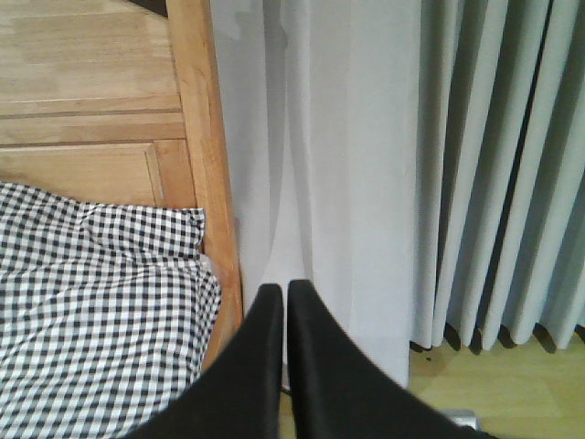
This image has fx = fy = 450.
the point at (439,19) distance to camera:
936mm.
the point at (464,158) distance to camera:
1051mm.
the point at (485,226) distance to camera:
1143mm.
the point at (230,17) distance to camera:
902mm.
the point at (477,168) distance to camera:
1127mm.
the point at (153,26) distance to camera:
784mm.
